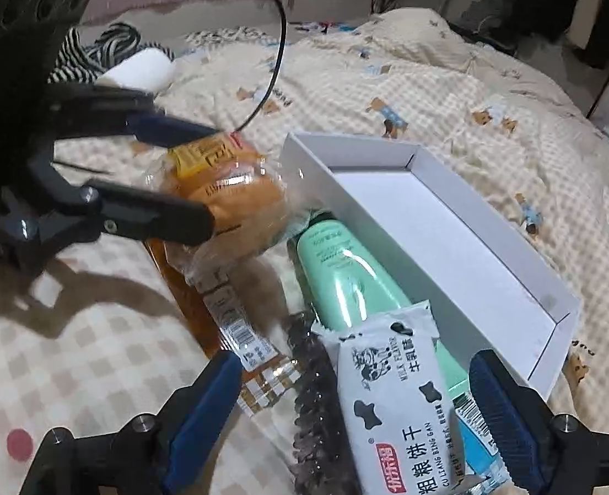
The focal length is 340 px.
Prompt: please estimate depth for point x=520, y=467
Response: approximately 5.8 cm

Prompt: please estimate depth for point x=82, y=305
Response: approximately 10.9 cm

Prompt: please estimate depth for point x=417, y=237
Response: approximately 30.1 cm

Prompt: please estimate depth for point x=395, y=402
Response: approximately 12.4 cm

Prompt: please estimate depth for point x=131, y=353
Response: approximately 10.5 cm

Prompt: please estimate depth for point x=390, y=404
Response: approximately 12.4 cm

